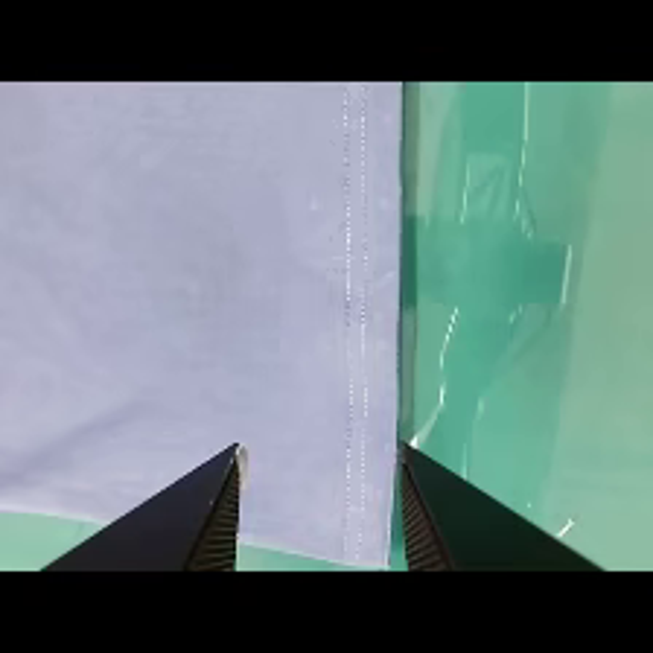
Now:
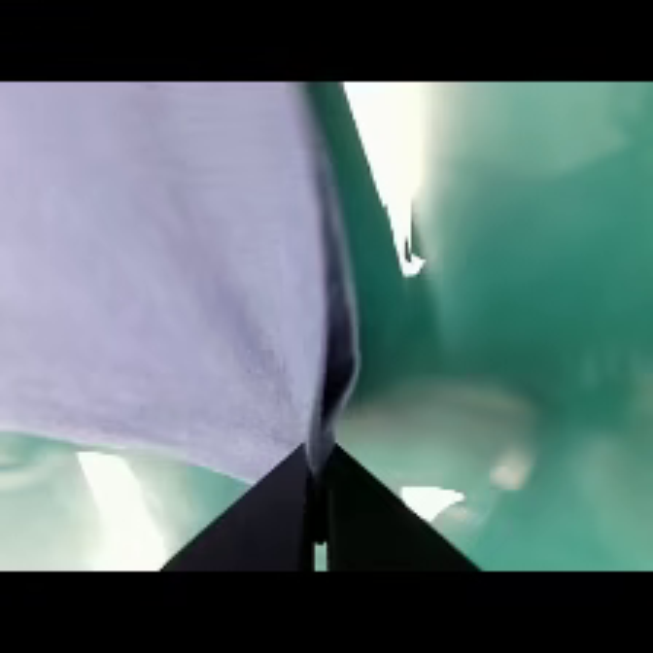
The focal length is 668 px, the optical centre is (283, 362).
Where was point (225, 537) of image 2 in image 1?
on the gripper
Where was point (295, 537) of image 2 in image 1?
on the gripper
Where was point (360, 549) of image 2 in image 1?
on the gripper
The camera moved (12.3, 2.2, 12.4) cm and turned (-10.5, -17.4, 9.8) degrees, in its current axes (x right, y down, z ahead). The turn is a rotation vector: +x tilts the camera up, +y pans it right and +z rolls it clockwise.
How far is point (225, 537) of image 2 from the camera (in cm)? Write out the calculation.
Match in image 1: it moves with the camera, so can't triangulate
Depth by eye: about 11.3 cm
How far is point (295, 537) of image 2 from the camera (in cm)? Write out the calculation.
Match in image 1: it moves with the camera, so can't triangulate
Depth by eye: about 11.3 cm
